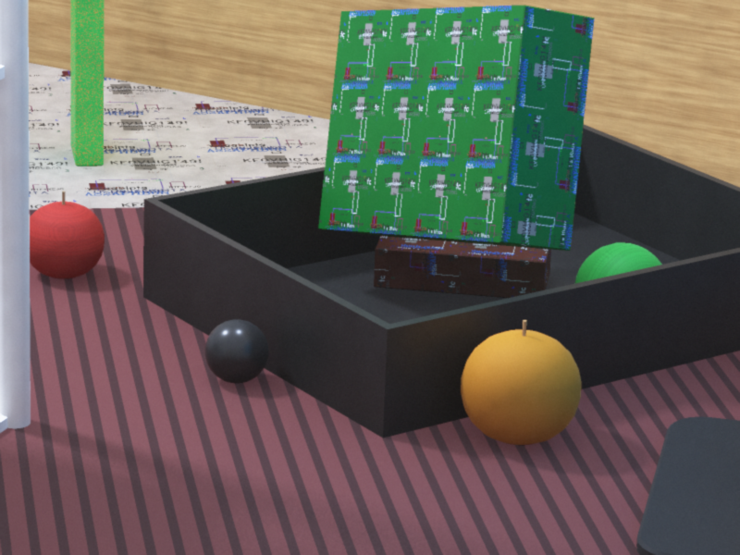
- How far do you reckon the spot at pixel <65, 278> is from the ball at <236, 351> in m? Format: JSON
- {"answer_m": 0.24}
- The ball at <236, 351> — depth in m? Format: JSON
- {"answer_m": 1.87}
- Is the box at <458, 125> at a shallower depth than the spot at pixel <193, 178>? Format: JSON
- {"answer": true}
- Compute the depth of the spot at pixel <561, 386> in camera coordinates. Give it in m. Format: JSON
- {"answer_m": 1.78}
